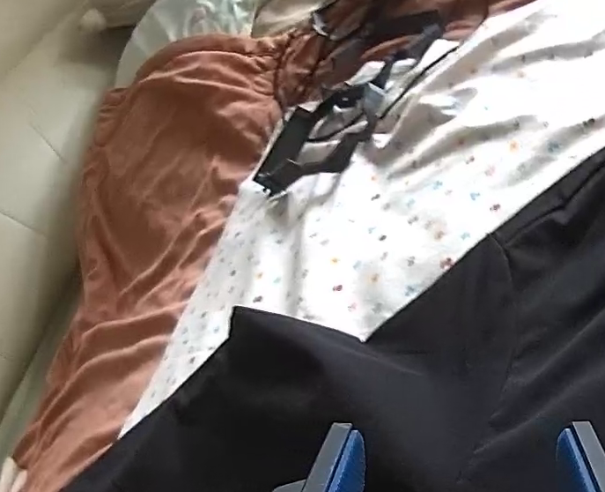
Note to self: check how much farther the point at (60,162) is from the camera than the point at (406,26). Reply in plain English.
From the viewpoint, the point at (60,162) is farther than the point at (406,26) by approximately 41.2 cm.
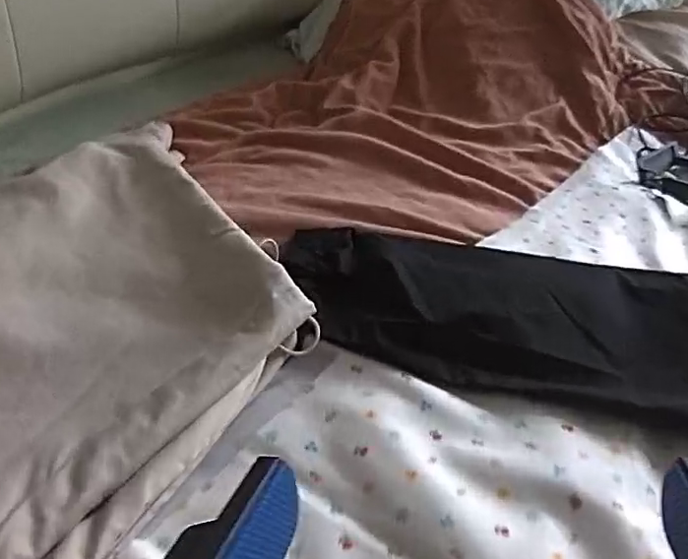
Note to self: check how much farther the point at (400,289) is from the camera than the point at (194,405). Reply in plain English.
From the viewpoint, the point at (400,289) is farther than the point at (194,405) by approximately 9.4 cm.
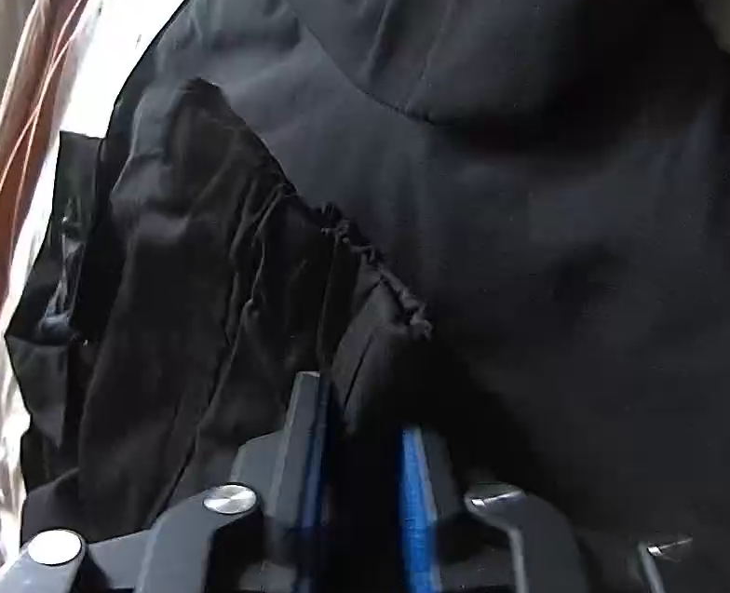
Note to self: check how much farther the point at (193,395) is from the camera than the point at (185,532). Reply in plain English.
From the viewpoint, the point at (193,395) is farther than the point at (185,532) by approximately 11.4 cm.
